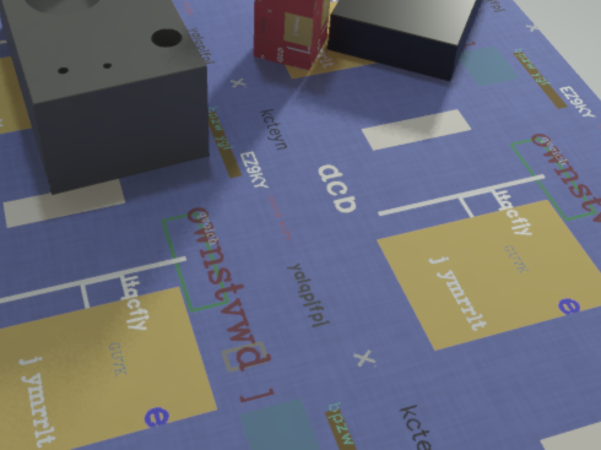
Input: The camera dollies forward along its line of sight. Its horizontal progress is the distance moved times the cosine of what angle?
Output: 49°
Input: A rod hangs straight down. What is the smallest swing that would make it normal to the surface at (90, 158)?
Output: 90°
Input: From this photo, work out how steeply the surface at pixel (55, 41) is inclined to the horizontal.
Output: 0°
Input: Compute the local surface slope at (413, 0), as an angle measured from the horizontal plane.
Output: 0°
